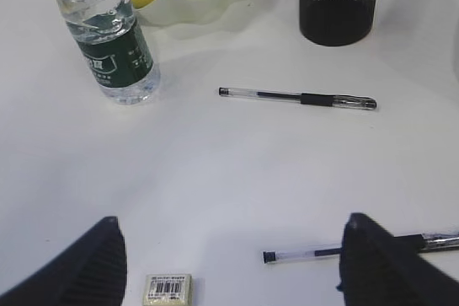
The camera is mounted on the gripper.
1. Approach-axis distance from fingertips to the eraser located at x=168, y=290, please. A rough figure will do.
roughly 119mm
2. State the lateral offset of the eraser located at x=168, y=290 with respect to the gripper tips. A rough figure will do.
40mm to the left
3. Identify whether the end effector should move up or down in the wrist image to point at the eraser located at x=168, y=290.
down
